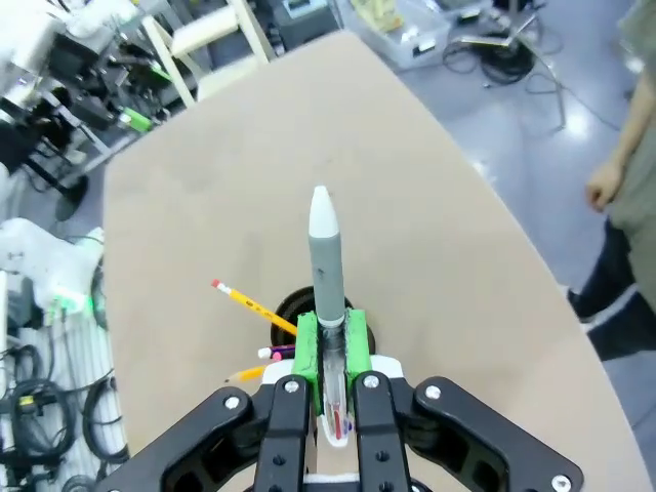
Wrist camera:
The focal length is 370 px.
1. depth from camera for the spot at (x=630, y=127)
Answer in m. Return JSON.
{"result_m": 0.468}
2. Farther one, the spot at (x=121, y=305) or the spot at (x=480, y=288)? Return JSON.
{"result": "spot at (x=121, y=305)"}
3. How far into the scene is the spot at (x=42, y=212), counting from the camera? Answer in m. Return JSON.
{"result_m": 2.258}
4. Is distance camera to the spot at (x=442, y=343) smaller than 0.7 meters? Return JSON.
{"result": true}
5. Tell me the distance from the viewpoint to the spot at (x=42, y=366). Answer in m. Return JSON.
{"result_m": 0.695}
